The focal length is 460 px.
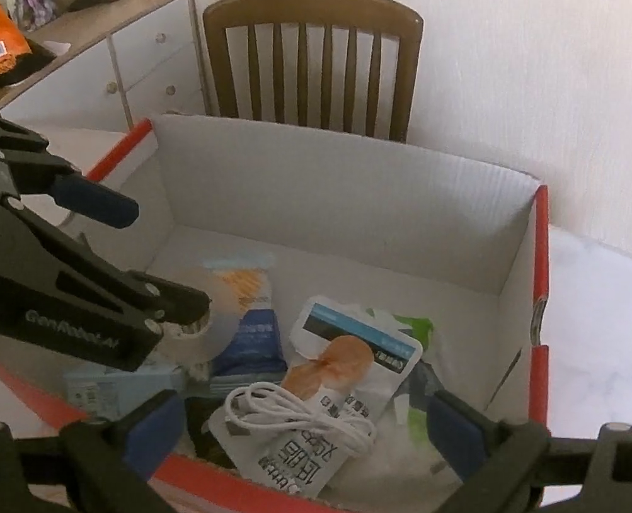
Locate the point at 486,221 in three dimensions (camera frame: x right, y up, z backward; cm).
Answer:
(11.3, 2.4, -29.6)

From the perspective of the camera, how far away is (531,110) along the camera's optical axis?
36.90 inches

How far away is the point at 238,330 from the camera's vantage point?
29.3cm

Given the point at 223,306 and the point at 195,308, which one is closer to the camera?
the point at 195,308

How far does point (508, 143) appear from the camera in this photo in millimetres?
1018

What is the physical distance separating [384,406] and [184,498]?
0.13 metres

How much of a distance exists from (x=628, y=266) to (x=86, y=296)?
0.42 m

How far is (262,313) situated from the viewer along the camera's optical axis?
0.997 feet

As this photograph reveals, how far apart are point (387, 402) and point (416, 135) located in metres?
0.96

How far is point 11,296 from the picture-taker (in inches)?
4.33

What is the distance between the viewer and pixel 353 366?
251mm

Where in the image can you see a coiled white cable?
(298,411)

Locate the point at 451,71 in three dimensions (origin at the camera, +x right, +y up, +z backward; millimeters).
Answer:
(297, 411, -950)

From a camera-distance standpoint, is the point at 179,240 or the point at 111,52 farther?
the point at 111,52

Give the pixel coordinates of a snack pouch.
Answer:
(349, 367)

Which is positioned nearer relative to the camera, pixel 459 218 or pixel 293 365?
pixel 293 365

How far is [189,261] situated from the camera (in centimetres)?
37.1

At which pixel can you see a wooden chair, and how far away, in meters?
(316,8), 0.878 meters

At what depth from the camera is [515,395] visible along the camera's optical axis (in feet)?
0.67

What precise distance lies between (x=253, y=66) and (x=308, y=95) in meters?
0.14
